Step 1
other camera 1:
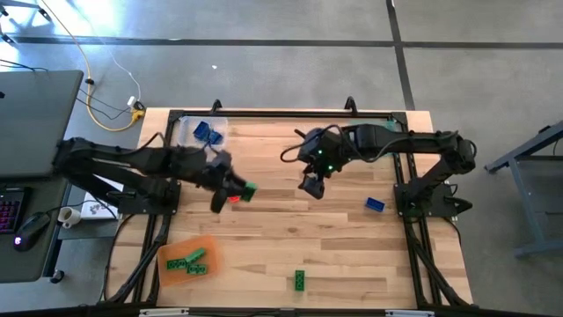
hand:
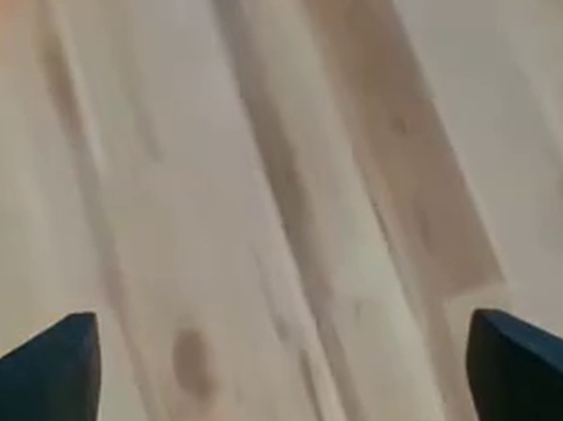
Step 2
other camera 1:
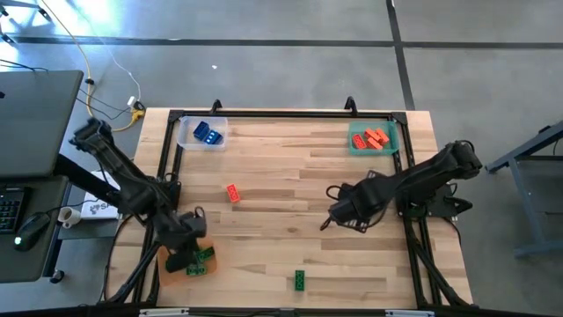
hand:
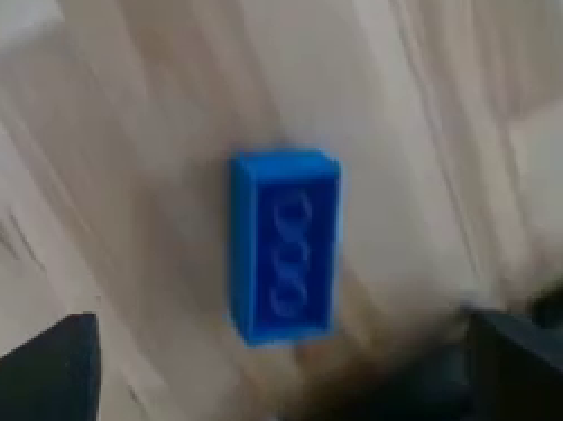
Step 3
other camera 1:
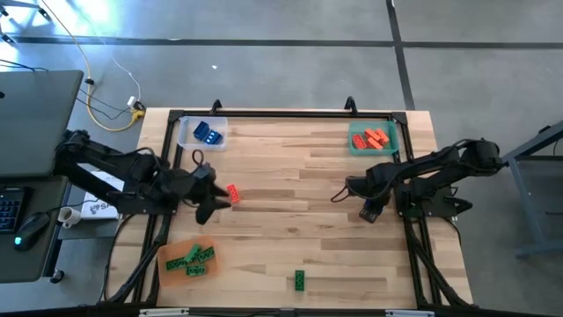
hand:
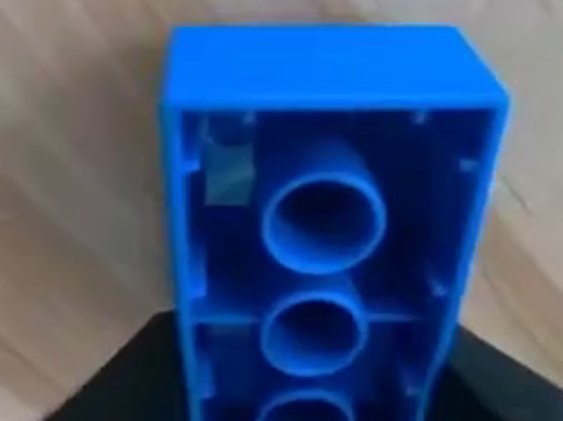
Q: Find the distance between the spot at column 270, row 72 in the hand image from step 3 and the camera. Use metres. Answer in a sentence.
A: It's 0.073 meters away.
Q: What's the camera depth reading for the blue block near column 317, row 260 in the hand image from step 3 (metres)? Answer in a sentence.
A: Its depth is about 0.078 meters.
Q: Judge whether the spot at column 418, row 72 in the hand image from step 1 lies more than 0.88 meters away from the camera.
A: No
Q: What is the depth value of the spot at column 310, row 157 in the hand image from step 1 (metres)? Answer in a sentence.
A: I'd say 0.365 meters.
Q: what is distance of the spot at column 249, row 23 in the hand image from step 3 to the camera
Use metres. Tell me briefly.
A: Somewhere near 0.090 meters.
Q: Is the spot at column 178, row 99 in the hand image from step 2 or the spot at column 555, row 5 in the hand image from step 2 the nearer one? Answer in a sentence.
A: The spot at column 178, row 99 in the hand image from step 2 is closer to the camera.
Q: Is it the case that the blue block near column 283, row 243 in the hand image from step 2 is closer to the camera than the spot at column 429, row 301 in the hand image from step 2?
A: Yes
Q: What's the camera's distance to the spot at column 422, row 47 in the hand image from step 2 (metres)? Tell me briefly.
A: Estimated at 0.269 meters.
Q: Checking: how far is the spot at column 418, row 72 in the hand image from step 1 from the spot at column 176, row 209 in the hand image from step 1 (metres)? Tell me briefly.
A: ~0.139 meters
